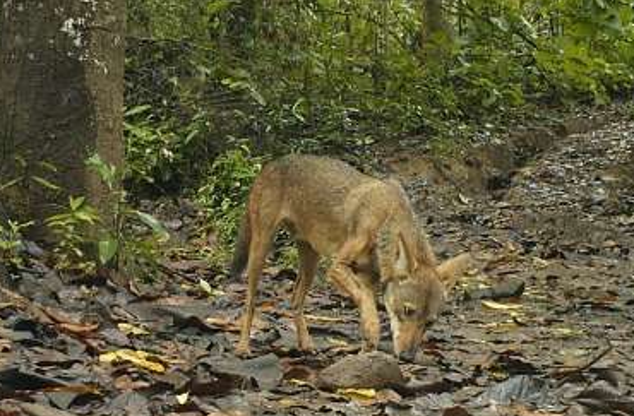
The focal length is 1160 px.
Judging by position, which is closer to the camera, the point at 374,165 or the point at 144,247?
the point at 144,247

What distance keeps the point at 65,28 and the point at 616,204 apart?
783cm

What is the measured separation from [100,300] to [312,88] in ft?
21.0

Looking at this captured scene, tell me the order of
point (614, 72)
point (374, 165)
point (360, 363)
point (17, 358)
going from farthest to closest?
point (614, 72), point (374, 165), point (360, 363), point (17, 358)

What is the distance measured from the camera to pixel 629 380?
22.1 ft

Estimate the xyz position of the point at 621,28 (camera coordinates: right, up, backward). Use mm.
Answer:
(3664, 2165, -14324)

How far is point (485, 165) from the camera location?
46.3 ft

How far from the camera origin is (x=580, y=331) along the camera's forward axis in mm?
8402

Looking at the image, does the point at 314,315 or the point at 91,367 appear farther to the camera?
the point at 314,315

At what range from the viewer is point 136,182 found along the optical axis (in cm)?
1104

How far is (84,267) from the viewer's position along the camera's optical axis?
6.86m

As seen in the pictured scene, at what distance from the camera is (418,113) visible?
1351 cm

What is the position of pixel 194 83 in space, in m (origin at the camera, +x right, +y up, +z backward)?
(-1.19, 1.21, -11.27)

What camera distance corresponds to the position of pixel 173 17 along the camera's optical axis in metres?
11.3

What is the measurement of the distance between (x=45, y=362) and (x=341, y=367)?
65.1 inches

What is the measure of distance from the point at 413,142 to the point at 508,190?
1.27 meters

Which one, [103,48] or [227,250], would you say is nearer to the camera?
[103,48]

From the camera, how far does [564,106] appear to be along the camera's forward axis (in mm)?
16933

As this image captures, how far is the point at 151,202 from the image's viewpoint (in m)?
11.2

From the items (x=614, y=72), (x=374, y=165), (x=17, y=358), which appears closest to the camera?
(x=17, y=358)

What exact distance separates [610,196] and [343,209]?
623 cm

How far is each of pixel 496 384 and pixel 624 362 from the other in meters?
1.46

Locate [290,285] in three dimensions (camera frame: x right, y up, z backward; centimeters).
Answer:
(-23, -67, -1010)
